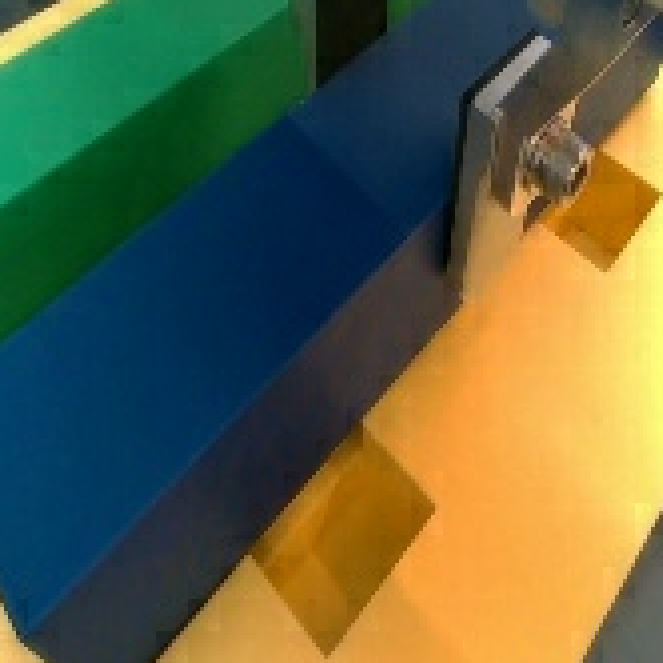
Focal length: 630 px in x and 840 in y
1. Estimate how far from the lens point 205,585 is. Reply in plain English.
It's about 120 mm away.
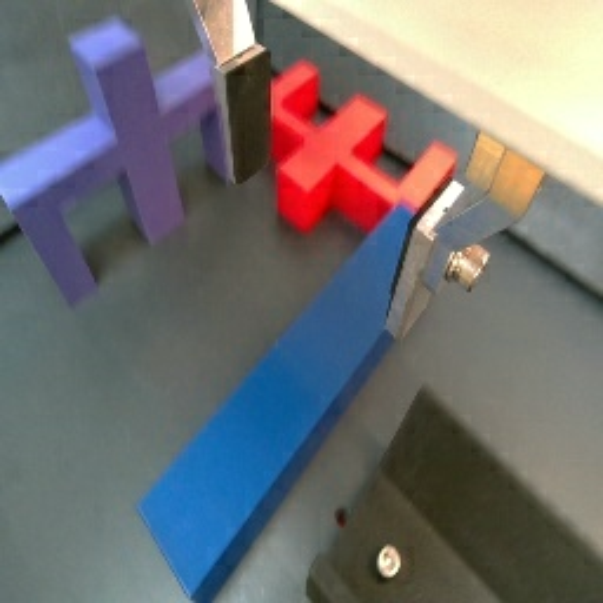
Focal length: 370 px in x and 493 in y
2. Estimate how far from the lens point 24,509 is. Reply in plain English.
It's about 187 mm away.
